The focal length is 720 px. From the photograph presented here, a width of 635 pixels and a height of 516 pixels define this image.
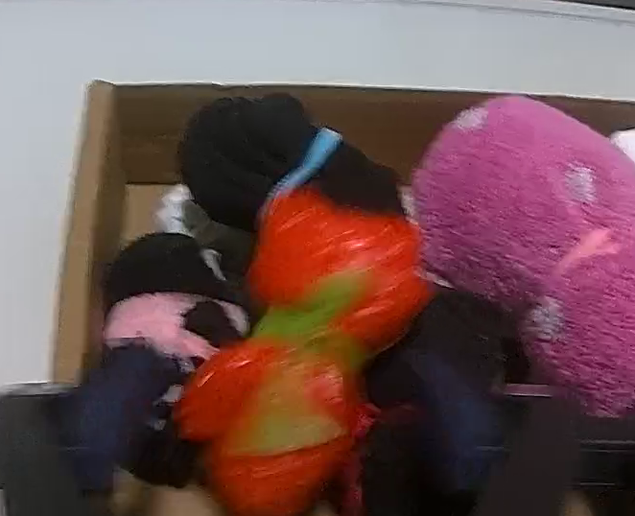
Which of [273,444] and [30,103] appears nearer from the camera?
[273,444]

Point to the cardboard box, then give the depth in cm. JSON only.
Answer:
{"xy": [76, 211], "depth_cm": 18.4}

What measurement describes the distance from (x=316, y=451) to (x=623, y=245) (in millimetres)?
97

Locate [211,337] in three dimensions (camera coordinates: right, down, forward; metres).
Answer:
(-0.027, 0.021, 0.184)

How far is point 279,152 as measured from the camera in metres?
0.186

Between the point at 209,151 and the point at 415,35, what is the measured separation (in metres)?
0.212

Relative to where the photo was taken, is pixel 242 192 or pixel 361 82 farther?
pixel 361 82

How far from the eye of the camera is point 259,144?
0.187 meters

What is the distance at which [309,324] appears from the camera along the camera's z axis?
0.495 feet

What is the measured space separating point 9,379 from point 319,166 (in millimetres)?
114

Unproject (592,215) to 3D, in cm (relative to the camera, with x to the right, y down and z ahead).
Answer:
(7.5, -1.1, 18.6)

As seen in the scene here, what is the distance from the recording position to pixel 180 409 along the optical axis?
0.533 feet

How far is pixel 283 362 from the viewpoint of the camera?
0.149 meters

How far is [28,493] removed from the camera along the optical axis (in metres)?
0.075

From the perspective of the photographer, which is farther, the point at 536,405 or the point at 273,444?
the point at 273,444

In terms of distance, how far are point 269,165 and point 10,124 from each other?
0.149m

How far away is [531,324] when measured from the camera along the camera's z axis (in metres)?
0.188

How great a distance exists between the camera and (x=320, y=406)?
0.147 metres
